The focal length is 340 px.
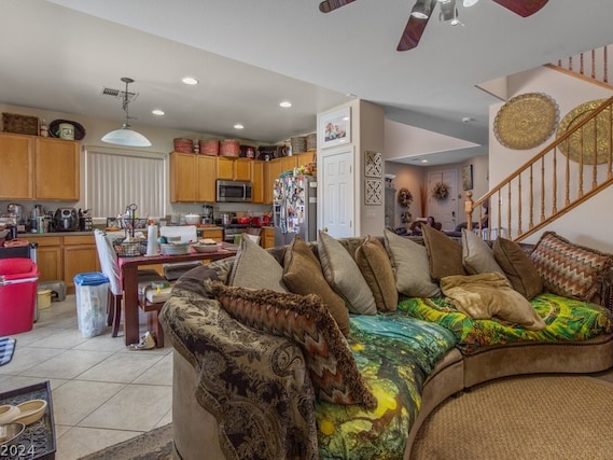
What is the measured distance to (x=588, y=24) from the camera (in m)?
2.54

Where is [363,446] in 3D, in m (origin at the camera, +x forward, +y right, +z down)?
(1.04, 0.18, 0.67)

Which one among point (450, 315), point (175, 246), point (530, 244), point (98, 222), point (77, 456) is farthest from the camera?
point (98, 222)

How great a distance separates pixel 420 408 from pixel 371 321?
58cm

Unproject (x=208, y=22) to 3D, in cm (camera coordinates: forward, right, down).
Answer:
(247, -72, -152)

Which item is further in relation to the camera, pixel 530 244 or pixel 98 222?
pixel 98 222

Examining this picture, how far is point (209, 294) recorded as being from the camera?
4.54 feet

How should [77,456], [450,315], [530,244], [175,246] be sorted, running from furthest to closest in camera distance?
[530,244] > [175,246] > [450,315] > [77,456]

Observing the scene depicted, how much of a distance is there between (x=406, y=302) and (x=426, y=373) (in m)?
0.80

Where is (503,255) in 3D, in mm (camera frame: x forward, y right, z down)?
(2762, 1639, 214)

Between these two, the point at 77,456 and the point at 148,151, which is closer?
the point at 77,456

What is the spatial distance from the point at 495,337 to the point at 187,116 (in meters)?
5.11

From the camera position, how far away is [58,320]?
3.61 m

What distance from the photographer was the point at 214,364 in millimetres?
1021

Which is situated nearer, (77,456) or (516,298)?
(77,456)

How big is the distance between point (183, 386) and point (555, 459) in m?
1.66

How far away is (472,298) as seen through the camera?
2192 millimetres

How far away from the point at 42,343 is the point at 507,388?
366cm

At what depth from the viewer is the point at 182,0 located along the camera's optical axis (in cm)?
221

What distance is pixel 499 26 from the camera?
8.46 ft

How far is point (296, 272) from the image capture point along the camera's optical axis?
1735 millimetres

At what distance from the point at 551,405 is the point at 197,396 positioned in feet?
6.55

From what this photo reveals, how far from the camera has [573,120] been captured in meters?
3.93
